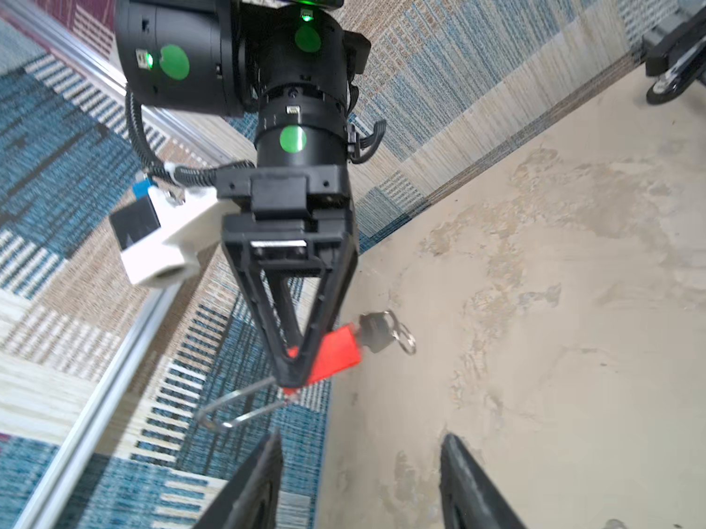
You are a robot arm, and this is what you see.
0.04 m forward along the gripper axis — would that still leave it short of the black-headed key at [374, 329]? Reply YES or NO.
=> YES
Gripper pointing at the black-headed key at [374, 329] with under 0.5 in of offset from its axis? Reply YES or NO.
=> NO
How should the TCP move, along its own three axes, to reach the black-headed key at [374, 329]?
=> right by 0.010 m, down by 0.024 m and forward by 0.089 m
